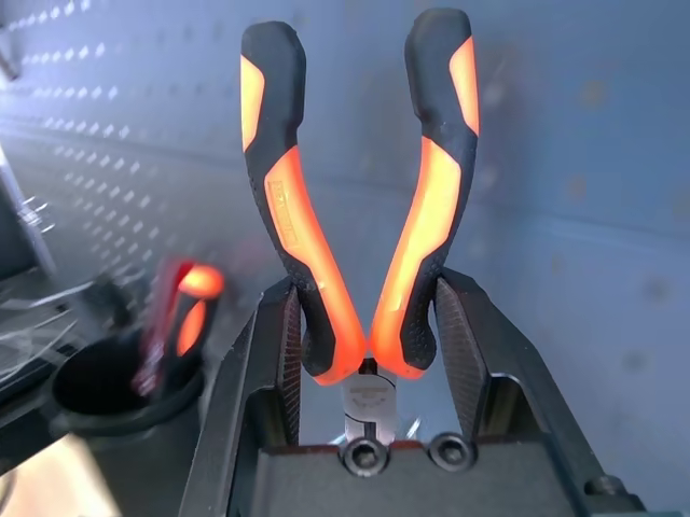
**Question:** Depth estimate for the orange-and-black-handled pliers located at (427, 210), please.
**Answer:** Looks like 0.109 m.

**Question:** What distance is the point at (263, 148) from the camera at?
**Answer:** The camera is 0.108 m from the point at (263, 148).

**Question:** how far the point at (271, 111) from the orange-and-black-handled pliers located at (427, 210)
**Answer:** Somewhere around 0.047 m.

